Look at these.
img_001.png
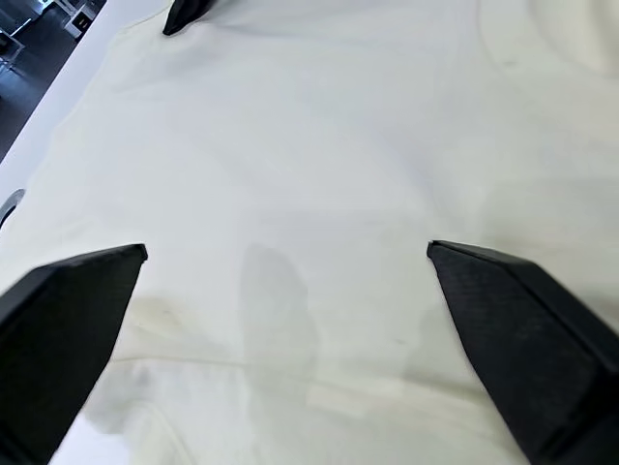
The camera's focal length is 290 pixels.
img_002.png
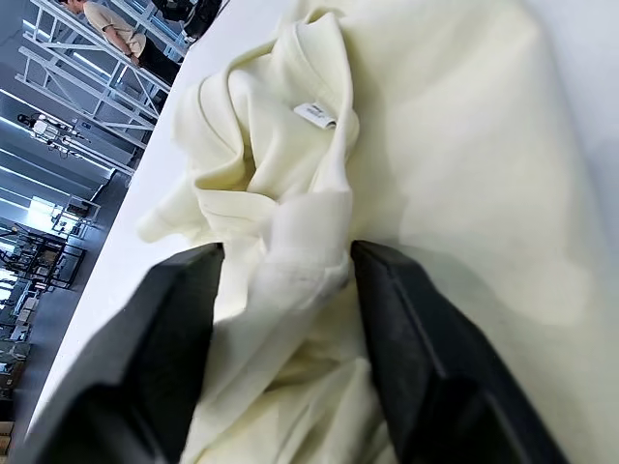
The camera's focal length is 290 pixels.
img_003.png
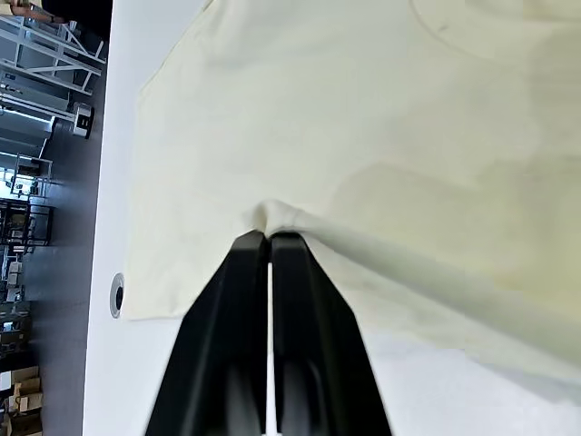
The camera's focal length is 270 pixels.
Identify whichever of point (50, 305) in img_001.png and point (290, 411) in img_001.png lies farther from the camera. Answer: point (290, 411) in img_001.png
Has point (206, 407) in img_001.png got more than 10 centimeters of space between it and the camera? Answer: yep
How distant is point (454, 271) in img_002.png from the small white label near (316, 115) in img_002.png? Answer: 8.6 centimeters
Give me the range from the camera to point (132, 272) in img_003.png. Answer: 34.8 centimeters
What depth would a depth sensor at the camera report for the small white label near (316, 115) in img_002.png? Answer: 12.5 centimeters
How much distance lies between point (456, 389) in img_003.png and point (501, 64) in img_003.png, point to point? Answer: 14.3 centimeters
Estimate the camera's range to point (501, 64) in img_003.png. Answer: 11.9 centimeters
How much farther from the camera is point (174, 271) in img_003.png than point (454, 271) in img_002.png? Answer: 20.5 centimeters
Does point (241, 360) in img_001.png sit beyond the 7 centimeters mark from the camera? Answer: yep
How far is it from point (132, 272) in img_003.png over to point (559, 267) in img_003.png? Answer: 38.9 centimeters
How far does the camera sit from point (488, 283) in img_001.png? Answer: 6.9 centimeters
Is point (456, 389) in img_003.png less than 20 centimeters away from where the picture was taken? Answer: yep
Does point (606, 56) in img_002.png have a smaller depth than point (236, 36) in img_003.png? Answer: yep
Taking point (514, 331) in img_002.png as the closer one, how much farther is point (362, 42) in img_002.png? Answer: 5.3 centimeters
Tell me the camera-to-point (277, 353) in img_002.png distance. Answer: 7.4 centimeters
